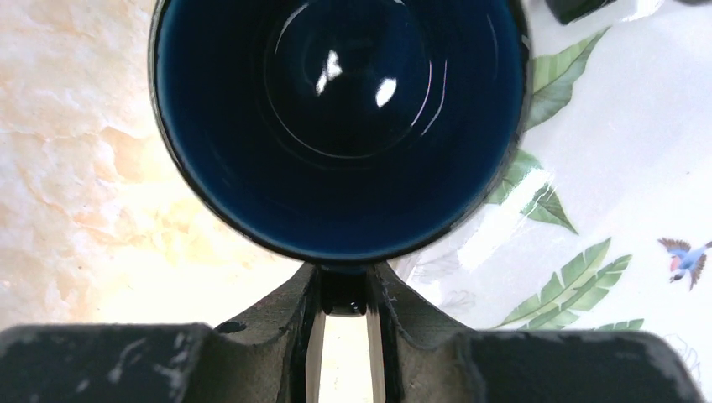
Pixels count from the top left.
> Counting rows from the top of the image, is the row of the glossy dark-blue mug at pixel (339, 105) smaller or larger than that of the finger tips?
The row number is smaller for the glossy dark-blue mug at pixel (339, 105).
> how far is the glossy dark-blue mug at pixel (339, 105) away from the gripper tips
About 63 mm straight-line.
